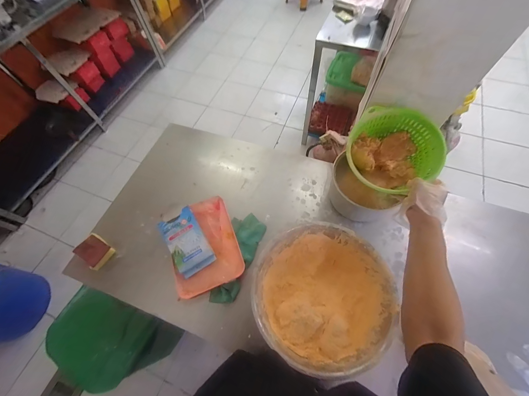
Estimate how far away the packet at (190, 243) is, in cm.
71.6
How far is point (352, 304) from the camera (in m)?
0.549
